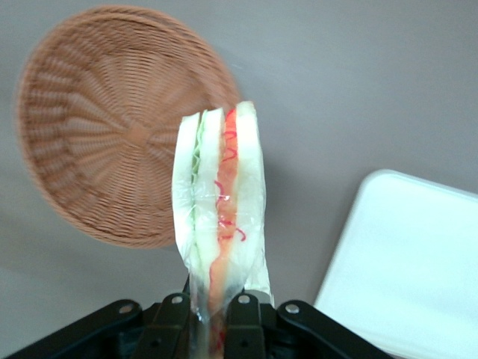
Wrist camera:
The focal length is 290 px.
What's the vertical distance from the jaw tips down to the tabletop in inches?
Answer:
10.1
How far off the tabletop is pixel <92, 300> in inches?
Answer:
0.0
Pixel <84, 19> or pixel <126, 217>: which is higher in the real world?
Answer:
pixel <84, 19>
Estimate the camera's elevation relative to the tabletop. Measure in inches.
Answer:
15.9
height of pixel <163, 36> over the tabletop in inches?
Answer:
1.7
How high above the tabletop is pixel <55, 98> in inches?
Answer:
0.9
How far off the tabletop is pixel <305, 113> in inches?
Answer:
0.0
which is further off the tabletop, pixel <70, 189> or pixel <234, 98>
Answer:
pixel <234, 98>
